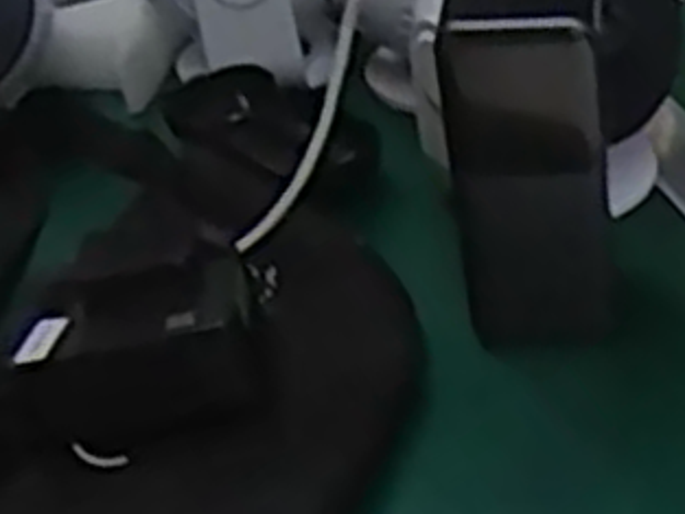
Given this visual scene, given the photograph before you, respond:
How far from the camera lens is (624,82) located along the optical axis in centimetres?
56.1

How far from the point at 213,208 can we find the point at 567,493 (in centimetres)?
18.0

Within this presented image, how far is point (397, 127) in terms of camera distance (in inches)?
26.13

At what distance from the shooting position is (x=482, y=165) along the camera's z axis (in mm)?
495

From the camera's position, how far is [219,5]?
68.2 cm

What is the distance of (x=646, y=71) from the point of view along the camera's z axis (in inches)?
22.27

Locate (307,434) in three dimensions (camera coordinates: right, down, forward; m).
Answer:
(-0.011, 0.060, 0.488)

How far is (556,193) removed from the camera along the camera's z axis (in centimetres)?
48.1

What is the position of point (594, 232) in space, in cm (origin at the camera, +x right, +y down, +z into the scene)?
(8.7, -0.9, 48.7)

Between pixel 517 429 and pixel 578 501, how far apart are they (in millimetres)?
43

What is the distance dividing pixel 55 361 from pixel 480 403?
142 mm

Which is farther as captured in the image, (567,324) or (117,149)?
(117,149)

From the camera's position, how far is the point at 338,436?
1.607ft

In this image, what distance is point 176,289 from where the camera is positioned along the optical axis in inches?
19.92

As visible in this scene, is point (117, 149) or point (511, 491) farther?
point (117, 149)

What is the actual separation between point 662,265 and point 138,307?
0.203 meters

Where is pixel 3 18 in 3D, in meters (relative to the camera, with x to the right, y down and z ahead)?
(-0.143, -0.103, 0.665)

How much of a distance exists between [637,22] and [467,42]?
0.113 meters

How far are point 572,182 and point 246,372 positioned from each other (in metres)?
0.129

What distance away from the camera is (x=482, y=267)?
50.4 centimetres
